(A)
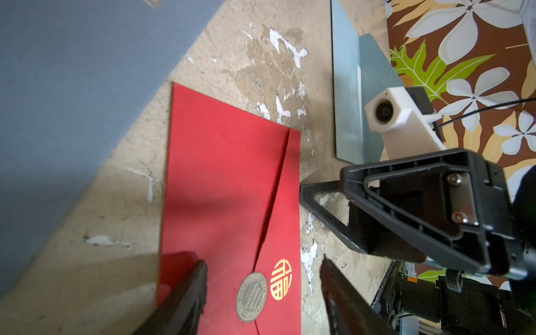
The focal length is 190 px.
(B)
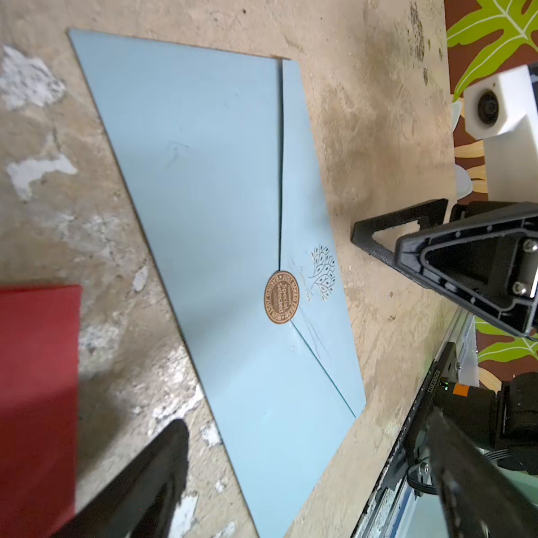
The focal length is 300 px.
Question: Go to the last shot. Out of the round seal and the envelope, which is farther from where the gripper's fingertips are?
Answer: the envelope

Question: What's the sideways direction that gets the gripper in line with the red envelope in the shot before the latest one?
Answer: left

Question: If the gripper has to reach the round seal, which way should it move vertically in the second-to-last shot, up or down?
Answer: down

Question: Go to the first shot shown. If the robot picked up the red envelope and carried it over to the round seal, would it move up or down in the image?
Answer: down

